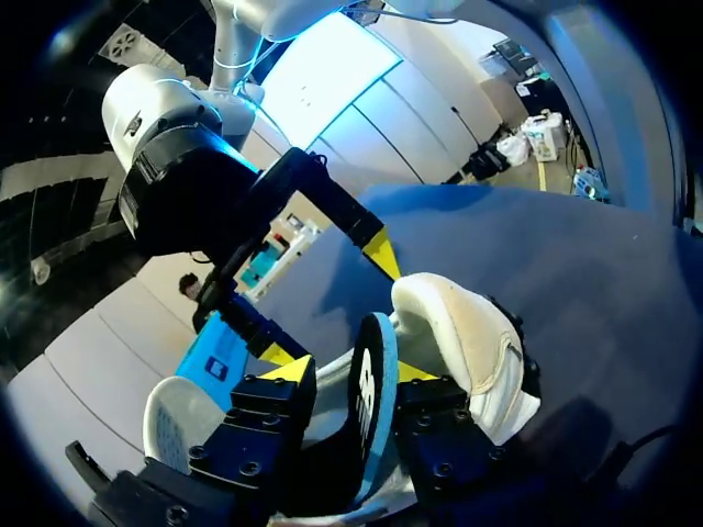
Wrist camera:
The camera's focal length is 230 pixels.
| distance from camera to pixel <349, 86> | 117.5 centimeters |
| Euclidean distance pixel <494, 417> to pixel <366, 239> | 11.5 centimeters |
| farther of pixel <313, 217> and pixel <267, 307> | pixel <313, 217> |
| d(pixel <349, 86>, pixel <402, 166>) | 101.1 centimeters |
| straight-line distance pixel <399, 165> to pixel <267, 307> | 184.0 centimeters |
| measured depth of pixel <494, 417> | 5.7 centimeters |
